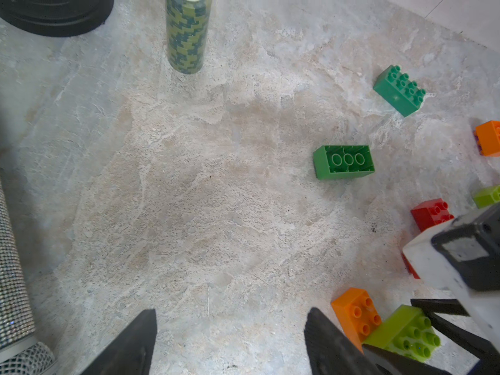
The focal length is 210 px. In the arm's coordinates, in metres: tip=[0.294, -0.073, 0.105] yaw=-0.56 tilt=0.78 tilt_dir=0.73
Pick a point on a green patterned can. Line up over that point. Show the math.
Green patterned can: at (188, 13)
Going straight down, the gripper lands at: (202, 288)
Gap right in the image ≈ -0.027 m
Gap up in the image ≈ 0.204 m
Image right, in the arm's axes = (cos(yaw), sin(yaw)) = (cos(-0.56), sin(-0.56)) = (0.847, -0.531)
Image up, in the arm's axes = (-sin(yaw), cos(yaw)) = (0.531, 0.847)
Move = gap right × image right + gap up × image up = -0.027 × (0.847, -0.531) + 0.204 × (0.531, 0.847) = (0.085, 0.187) m
New position = tip + move = (0.294, -0.073) + (0.085, 0.187) = (0.379, 0.114) m
Distance to move = √(0.085² + 0.187²) = 0.205 m
Already lined up (within 0.02 m)? 0.205 ≥ 0.02, so no
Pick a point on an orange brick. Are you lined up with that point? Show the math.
Orange brick: at (359, 318)
Going straight down, the gripper lands at: (202, 288)
Gap right in the image ≈ 0.145 m
Gap up in the image ≈ -0.027 m
Image right, in the arm's axes = (cos(yaw), sin(yaw)) = (cos(-0.56), sin(-0.56)) = (0.847, -0.531)
Image up, in the arm's axes = (-sin(yaw), cos(yaw)) = (0.531, 0.847)
Move = gap right × image right + gap up × image up = 0.145 × (0.847, -0.531) + (-0.027) × (0.531, 0.847) = (0.108, -0.100) m
New position = tip + move = (0.294, -0.073) + (0.108, -0.100) = (0.402, -0.173) m
Distance to move = √(0.108² + (-0.100)²) = 0.147 m
Lined up (within 0.02 m)? 0.147 ≥ 0.02, so no
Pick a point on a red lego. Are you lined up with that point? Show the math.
Red lego: at (430, 214)
Going straight down, the gripper lands at: (202, 288)
Gap right in the image ≈ 0.262 m
Gap up in the image ≈ 0.070 m
Image right, in the arm's axes = (cos(yaw), sin(yaw)) = (cos(-0.56), sin(-0.56)) = (0.847, -0.531)
Image up, in the arm's axes = (-sin(yaw), cos(yaw)) = (0.531, 0.847)
Move = gap right × image right + gap up × image up = 0.262 × (0.847, -0.531) + 0.070 × (0.531, 0.847) = (0.259, -0.080) m
New position = tip + move = (0.294, -0.073) + (0.259, -0.080) = (0.553, -0.153) m
Distance to move = √(0.259² + (-0.080)²) = 0.271 m
Lined up (within 0.02 m)? 0.271 ≥ 0.02, so no
